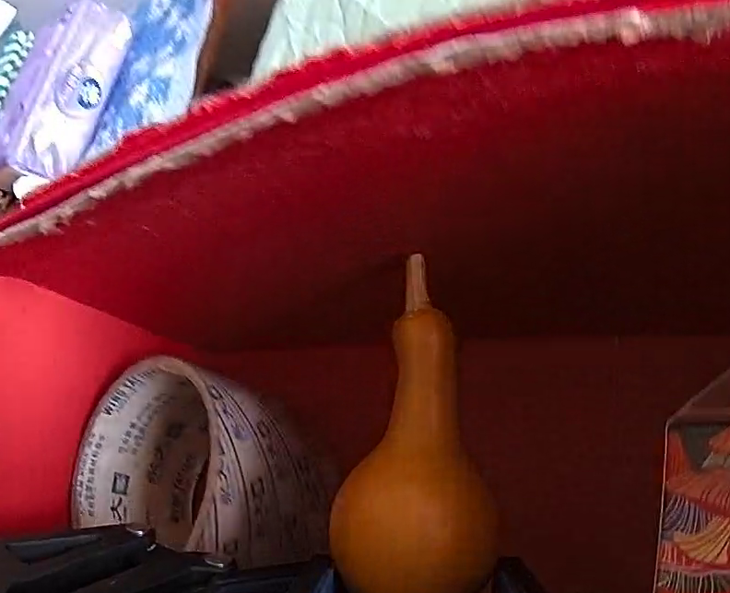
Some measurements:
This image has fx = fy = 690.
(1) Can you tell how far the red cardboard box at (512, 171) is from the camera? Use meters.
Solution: ~0.123 m.
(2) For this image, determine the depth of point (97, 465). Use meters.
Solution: ~0.237 m.
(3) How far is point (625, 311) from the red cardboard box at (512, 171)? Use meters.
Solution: ~0.072 m.
